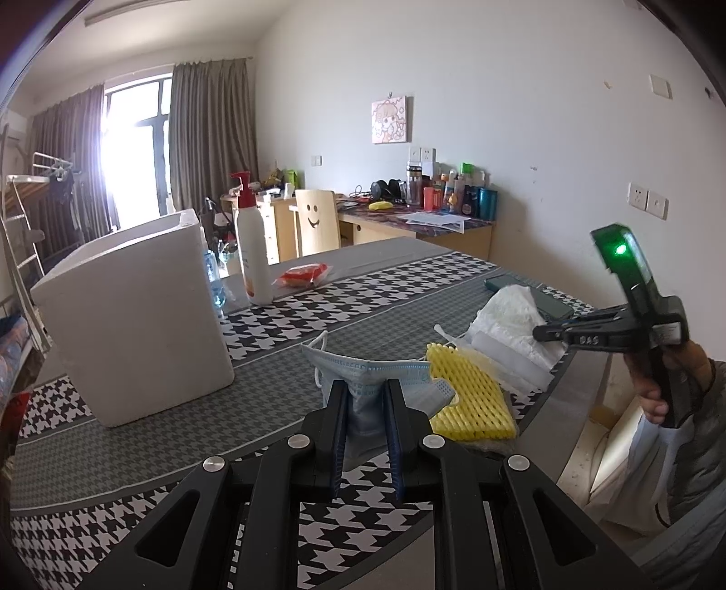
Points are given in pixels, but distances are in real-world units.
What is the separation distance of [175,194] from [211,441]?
374.8cm

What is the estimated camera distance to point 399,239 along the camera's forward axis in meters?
0.736

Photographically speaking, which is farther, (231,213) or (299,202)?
(231,213)

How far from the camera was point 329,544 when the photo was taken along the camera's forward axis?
13.2 centimetres

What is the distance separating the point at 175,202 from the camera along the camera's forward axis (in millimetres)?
2729

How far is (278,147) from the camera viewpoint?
260.9 centimetres

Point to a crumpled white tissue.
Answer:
(508, 313)

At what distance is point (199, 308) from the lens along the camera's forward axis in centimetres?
20.6

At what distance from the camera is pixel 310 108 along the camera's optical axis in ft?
6.401

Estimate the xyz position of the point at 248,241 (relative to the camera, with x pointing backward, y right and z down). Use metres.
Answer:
(-0.357, -0.164, -0.104)

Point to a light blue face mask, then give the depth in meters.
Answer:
(363, 368), 0.109 meters

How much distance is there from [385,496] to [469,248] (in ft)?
3.467

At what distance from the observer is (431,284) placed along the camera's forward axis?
47.9 cm

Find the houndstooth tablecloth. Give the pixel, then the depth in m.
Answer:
(291, 318), 0.377 m

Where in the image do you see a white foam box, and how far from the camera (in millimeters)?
(136, 318), 171 millimeters

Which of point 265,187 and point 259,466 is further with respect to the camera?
point 265,187

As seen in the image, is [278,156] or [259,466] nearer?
[259,466]

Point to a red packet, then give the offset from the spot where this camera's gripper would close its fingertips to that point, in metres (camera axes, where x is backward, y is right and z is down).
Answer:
(304, 275), offset (-0.325, -0.101, -0.103)

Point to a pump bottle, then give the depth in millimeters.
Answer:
[252,245], 361 millimeters

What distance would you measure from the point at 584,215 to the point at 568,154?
269 millimetres

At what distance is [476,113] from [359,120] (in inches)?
35.60

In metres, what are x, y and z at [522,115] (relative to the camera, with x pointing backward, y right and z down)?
(-0.847, 0.694, -0.885)

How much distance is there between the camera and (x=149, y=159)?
2.353 meters
